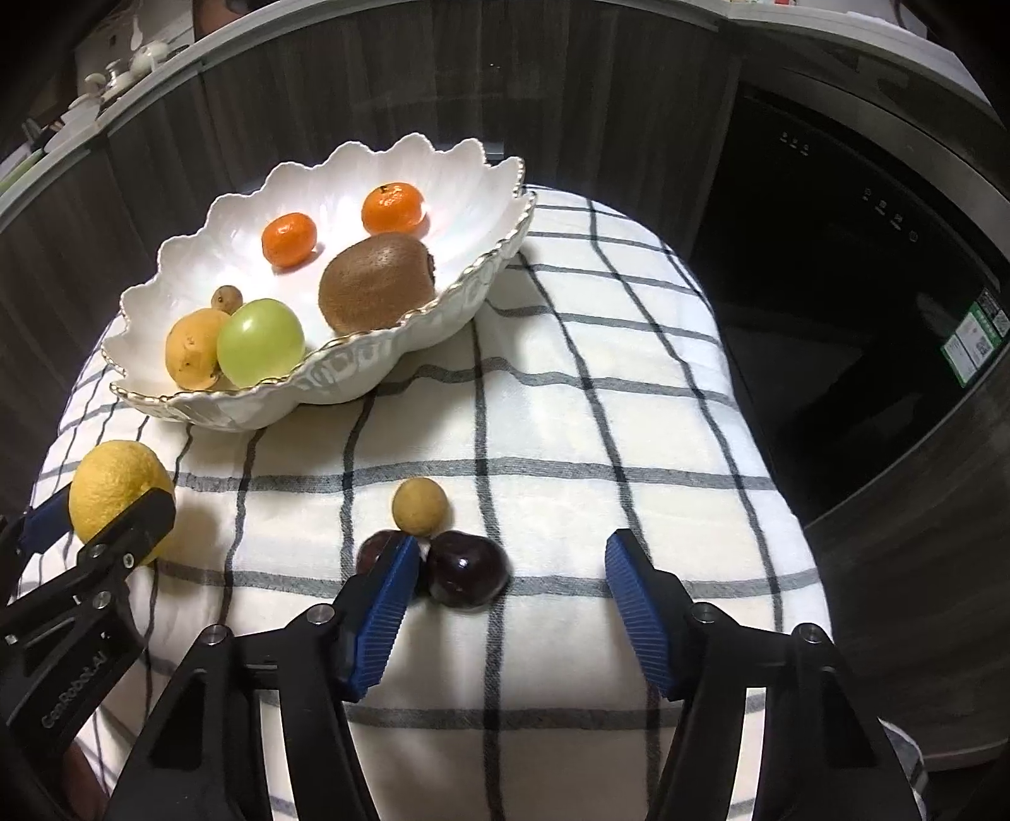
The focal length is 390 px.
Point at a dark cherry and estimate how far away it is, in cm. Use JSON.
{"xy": [468, 568], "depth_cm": 12.5}
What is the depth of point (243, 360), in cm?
15.3
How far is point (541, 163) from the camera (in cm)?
59.8
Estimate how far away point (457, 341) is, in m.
0.21
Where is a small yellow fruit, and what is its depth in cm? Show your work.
Position in the image: (418, 500)
Edges: (420, 477), (420, 535)
Span in pixels = 535 - 477 = 58 px
True span ≈ 2.2 cm
Distance from the camera = focal length × true span / span in pixels = 390 × 2.2 / 58 = 14.8 cm
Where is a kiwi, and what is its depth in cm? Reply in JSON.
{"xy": [384, 278], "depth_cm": 16.6}
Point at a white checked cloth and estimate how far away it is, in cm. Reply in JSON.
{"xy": [580, 412], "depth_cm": 18.5}
